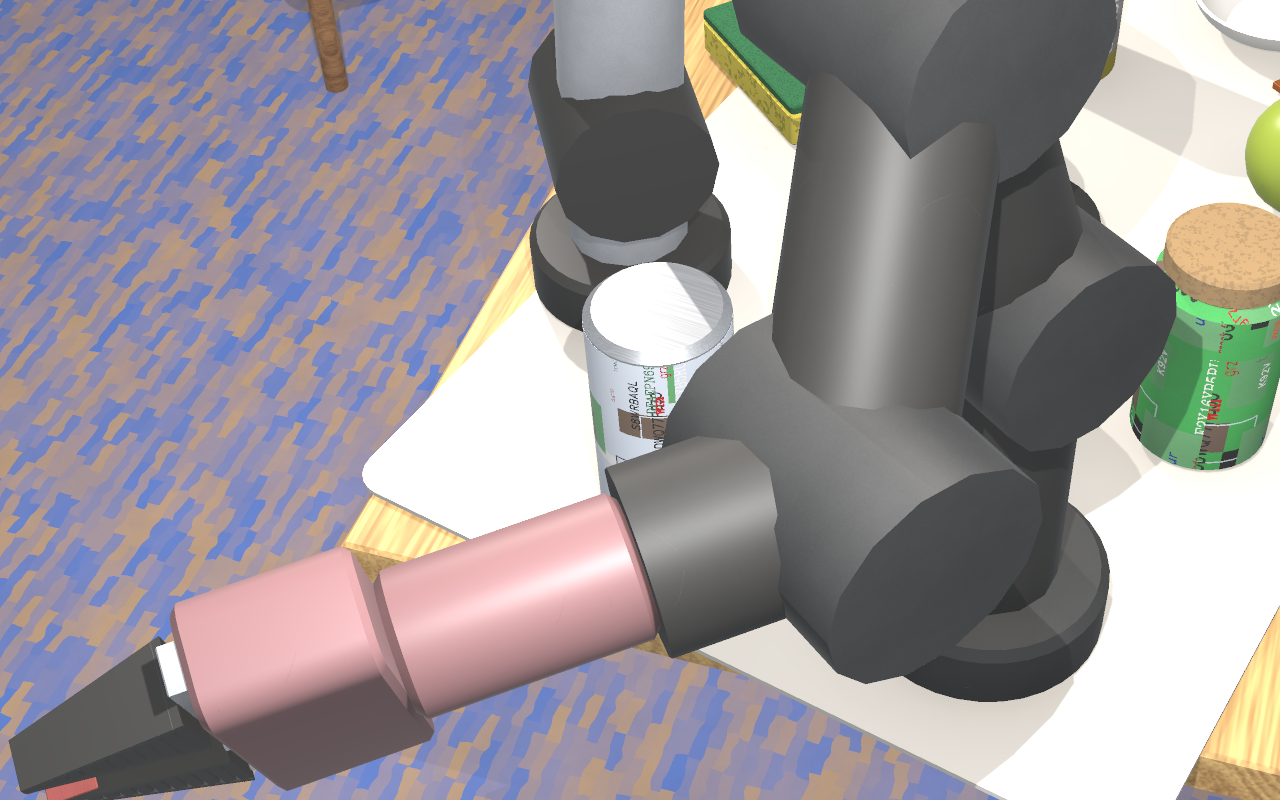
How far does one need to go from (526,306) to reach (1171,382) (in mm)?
338

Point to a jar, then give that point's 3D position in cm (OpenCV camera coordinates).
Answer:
(1215, 340), at (25.4, -2.6, 85.3)

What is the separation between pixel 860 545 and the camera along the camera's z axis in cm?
55.4

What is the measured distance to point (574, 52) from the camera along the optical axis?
0.910 m

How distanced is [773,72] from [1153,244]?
23.8 centimetres

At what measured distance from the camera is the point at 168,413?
6.487 ft

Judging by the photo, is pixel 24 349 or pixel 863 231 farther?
pixel 24 349

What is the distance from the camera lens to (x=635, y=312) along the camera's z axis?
83.9 centimetres

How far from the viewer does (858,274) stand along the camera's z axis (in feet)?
1.903

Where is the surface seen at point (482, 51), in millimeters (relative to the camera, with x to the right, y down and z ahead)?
(-195, -431, 2394)

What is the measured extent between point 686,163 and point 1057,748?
12.86 inches

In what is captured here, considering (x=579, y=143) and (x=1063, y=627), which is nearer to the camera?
(x=1063, y=627)

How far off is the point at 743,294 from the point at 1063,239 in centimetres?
36.0

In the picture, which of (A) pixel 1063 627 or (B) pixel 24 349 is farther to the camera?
(B) pixel 24 349

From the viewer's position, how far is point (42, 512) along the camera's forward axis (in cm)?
189.0

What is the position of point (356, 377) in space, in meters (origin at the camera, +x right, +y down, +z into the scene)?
(-0.293, -0.023, 1.998)

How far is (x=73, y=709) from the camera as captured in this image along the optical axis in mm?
566

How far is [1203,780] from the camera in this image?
823mm
